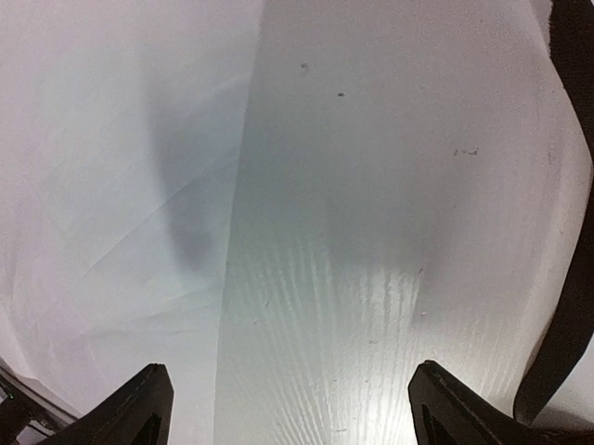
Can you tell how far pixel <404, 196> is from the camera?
90 millimeters
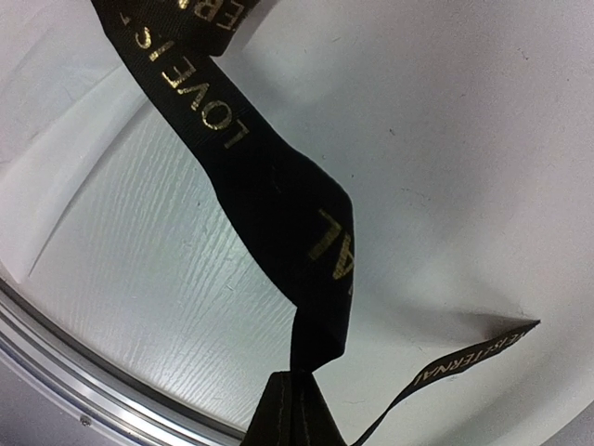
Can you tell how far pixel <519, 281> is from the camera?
144 millimeters
